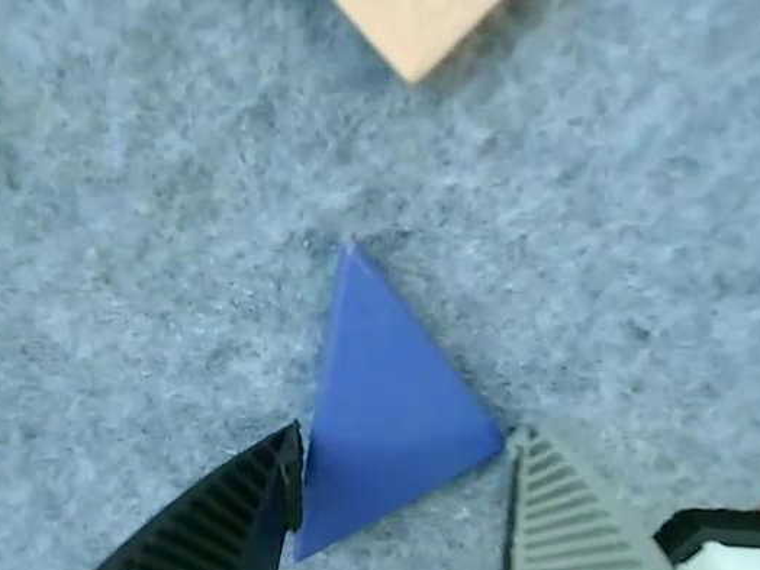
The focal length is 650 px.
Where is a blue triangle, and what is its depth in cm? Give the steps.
Position in the image: (401, 427)
Opposite edges: (317, 401), (499, 431)
Apparent span = √((499 − 317)² + (431 − 401)²) = 184 px
Actual span ≈ 3.3 cm
Depth = focal length × actual span / apparent span = 650 × 3.3 / 184 = 11.7 cm
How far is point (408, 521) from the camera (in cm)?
13.4
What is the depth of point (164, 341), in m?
0.116
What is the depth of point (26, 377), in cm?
11.8
